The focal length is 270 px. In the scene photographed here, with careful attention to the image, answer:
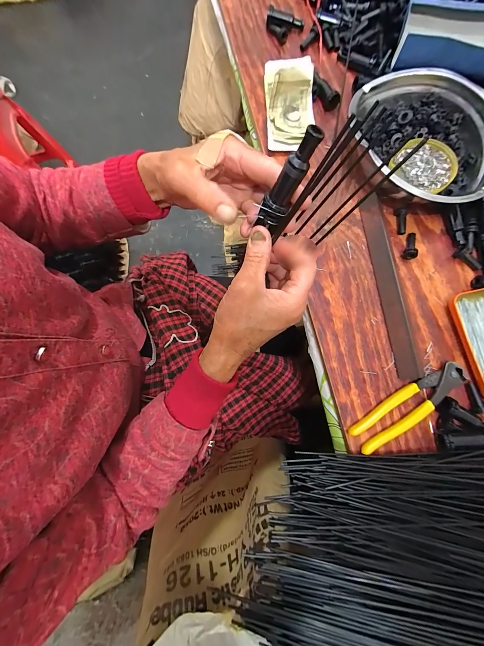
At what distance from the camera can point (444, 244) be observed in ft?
1.29

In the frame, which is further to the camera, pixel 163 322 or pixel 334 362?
pixel 163 322

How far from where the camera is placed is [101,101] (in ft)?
5.30

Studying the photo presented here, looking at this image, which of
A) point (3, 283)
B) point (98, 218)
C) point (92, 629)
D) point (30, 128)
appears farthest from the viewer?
point (30, 128)

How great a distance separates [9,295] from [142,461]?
186 millimetres

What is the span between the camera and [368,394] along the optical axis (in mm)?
350

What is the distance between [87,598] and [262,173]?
50.70 inches

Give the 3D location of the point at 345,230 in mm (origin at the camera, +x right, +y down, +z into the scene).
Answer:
(155, -138, 396)

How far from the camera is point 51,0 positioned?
1650 millimetres

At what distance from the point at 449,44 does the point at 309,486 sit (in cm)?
79.3

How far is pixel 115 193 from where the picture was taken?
28.8 cm

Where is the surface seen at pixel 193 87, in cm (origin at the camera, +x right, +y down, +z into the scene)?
(-16.2, -79.0, 89.0)

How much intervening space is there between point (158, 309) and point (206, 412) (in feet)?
0.87

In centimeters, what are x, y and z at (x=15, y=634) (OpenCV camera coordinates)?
(-13.8, 18.9, 16.1)

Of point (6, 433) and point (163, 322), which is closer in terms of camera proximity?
point (6, 433)

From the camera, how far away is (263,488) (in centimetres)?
60.0

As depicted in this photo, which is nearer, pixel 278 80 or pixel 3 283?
pixel 3 283

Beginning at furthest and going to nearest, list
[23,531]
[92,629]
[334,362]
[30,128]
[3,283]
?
1. [30,128]
2. [92,629]
3. [334,362]
4. [3,283]
5. [23,531]

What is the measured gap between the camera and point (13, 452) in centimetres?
16.7

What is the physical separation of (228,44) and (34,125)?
93.2cm

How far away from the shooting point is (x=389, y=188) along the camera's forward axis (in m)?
0.38

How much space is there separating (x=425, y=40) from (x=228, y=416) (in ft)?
2.11

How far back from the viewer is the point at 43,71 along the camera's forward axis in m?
1.56
